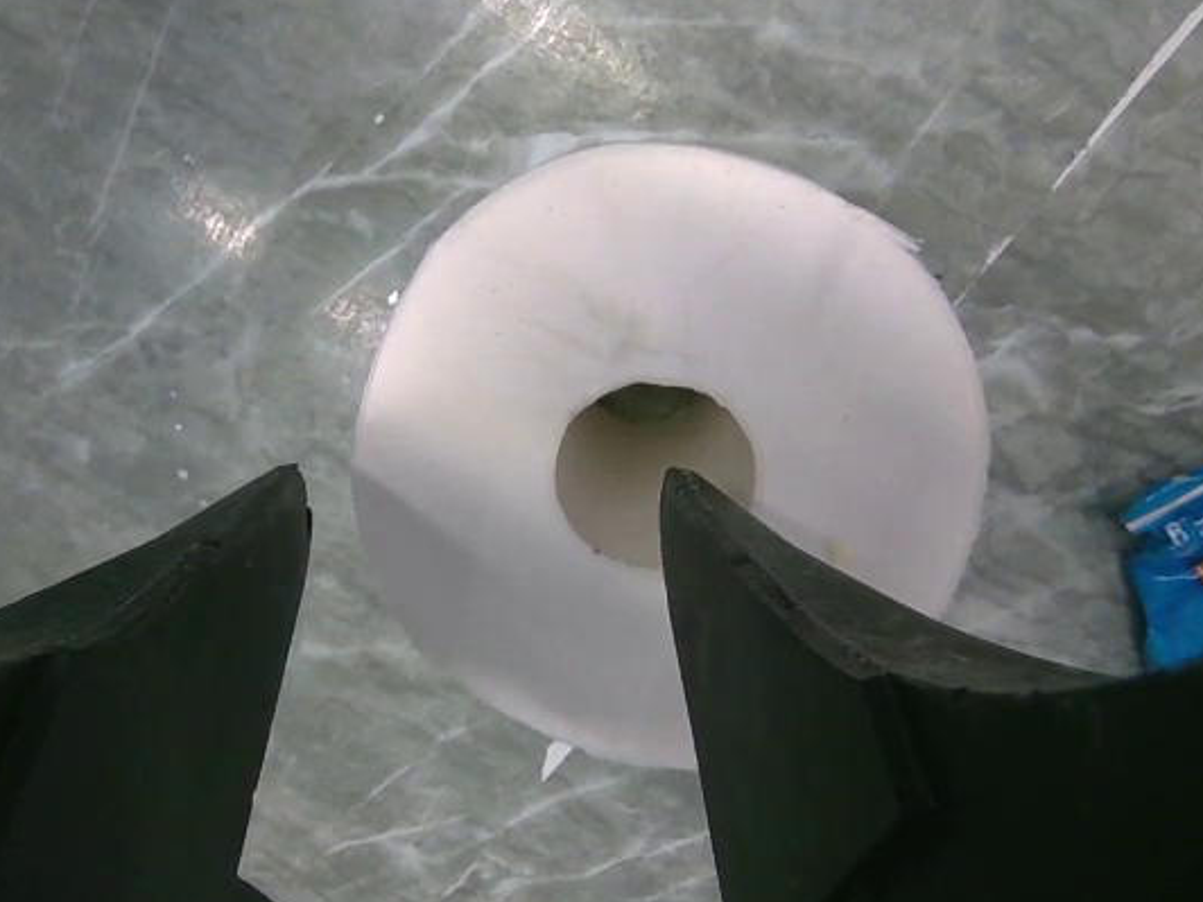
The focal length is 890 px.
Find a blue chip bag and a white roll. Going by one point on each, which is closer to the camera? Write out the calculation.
Blue chip bag: at (1176, 516), depth ≈ 20.8 cm
White roll: at (704, 272), depth ≈ 14.2 cm
Depths: 14.2 < 20.8
Answer: white roll
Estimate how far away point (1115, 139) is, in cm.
22.2
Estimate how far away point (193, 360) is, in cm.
27.0
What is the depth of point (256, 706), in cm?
12.4
